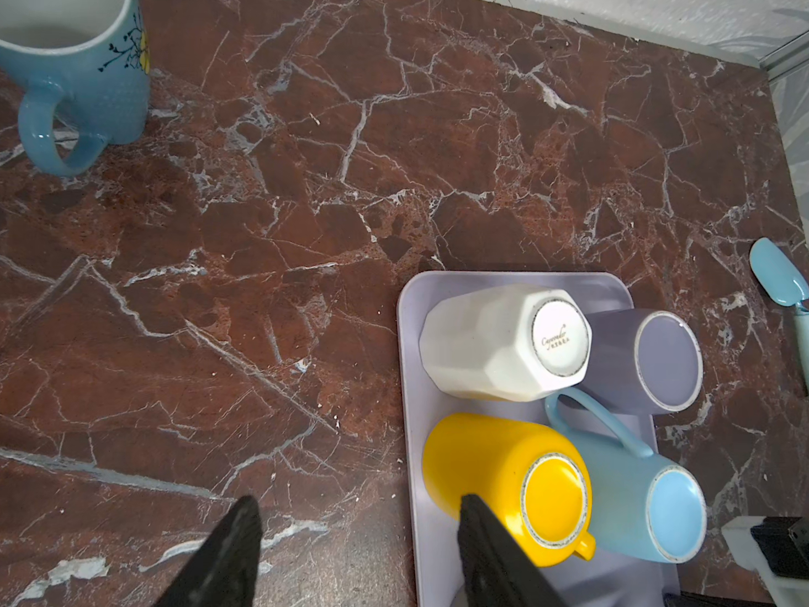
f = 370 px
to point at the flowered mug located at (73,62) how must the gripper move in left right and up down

141 mm to the left, then 106 mm up.

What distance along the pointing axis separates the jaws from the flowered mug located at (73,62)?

About 158 mm.

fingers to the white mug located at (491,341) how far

About 172 mm.

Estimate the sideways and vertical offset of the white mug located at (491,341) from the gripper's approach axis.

87 mm to the right, then 40 mm down.

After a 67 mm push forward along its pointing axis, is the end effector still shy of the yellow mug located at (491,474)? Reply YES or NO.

YES.

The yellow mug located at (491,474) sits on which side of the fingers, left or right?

Right.

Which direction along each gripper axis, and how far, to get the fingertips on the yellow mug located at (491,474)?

84 mm to the right, then 105 mm down, then 101 mm forward.

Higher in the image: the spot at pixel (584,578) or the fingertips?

The fingertips.

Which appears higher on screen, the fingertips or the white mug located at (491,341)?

The white mug located at (491,341).

